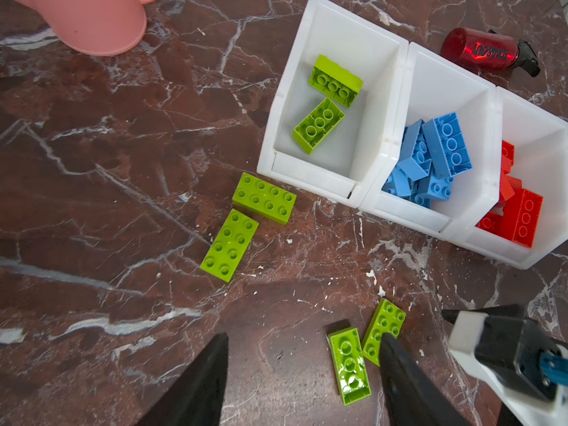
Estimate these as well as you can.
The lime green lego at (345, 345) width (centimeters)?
3.3
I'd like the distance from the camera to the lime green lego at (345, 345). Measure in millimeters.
262
